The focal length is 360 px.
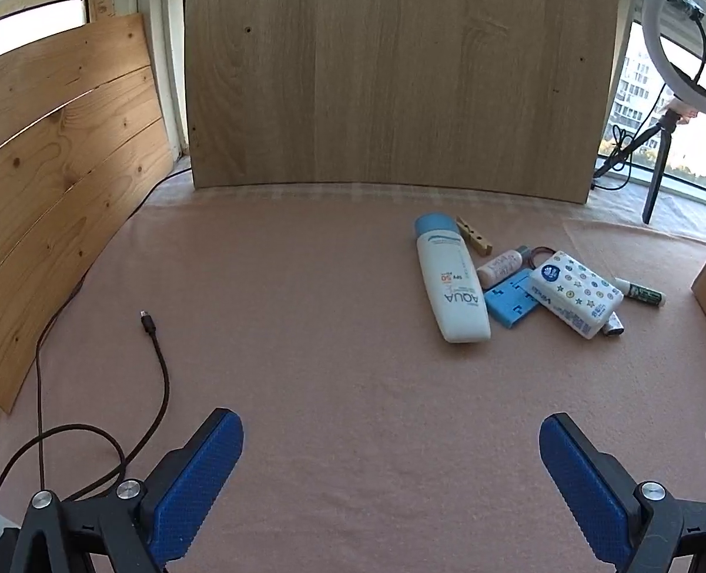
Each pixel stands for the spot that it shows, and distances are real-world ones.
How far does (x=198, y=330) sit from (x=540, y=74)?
0.47 metres

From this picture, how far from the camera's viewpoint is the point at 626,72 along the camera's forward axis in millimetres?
392

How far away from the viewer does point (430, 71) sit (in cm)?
36.4

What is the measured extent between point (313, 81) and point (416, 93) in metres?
0.12

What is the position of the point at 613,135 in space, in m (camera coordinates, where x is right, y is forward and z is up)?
(0.417, 0.442, 0.259)

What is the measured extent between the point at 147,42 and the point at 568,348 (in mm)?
653

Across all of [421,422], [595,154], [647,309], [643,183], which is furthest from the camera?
[643,183]

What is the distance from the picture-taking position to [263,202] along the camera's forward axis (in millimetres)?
418

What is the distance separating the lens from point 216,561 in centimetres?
15.0

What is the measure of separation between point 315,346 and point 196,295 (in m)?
0.13

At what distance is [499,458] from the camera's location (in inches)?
7.63

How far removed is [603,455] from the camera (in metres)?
0.07

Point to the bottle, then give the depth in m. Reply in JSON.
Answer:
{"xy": [452, 287], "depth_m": 0.270}

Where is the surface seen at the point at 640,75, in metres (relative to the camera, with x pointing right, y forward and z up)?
(0.472, 0.388, 0.375)

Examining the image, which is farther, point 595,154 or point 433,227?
point 595,154

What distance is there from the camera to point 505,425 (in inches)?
8.28

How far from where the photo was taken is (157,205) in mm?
429

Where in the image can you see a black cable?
(155, 352)
